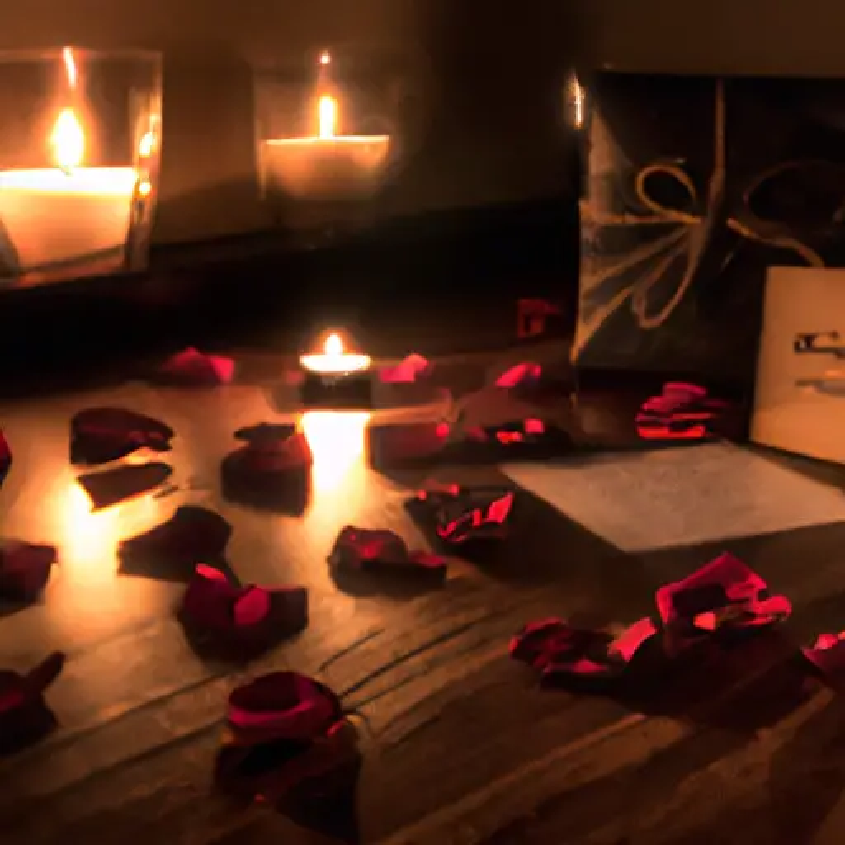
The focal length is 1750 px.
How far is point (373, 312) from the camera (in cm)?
105.6
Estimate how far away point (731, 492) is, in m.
0.741
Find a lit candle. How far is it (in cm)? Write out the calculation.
Position in the image: (325, 159)
Endpoints: (264, 164), (388, 154)
Apparent size = sqrt((388 - 264)^2 + (164 - 154)^2) = 124 px
Actual size: about 7.4 cm
Depth = focal length * actual size / apparent size = 1750 * 7.4 / 124 = 104.4 cm
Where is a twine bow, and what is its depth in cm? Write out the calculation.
Position in the image: (680, 235)
Endpoints: (575, 350), (802, 162)
Apparent size = sqrt((802 - 575)^2 + (350 - 162)^2) = 295 px
Actual size: about 13.8 cm
Depth = focal length * actual size / apparent size = 1750 * 13.8 / 295 = 81.9 cm
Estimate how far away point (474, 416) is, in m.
0.858
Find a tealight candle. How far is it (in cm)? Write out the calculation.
Position in the image: (335, 377)
Endpoints: (299, 358), (370, 391)
Apparent size = sqrt((370 - 299)^2 + (391 - 358)^2) = 78 px
Actual size: about 4.0 cm
Depth = focal length * actual size / apparent size = 1750 * 4.0 / 78 = 89.7 cm
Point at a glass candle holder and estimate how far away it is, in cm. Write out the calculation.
Position in the image: (325, 136)
Endpoints: (301, 226), (349, 51)
Apparent size = sqrt((349 - 301)^2 + (226 - 51)^2) = 181 px
Actual size: about 11.0 cm
Depth = focal length * actual size / apparent size = 1750 * 11.0 / 181 = 106.4 cm
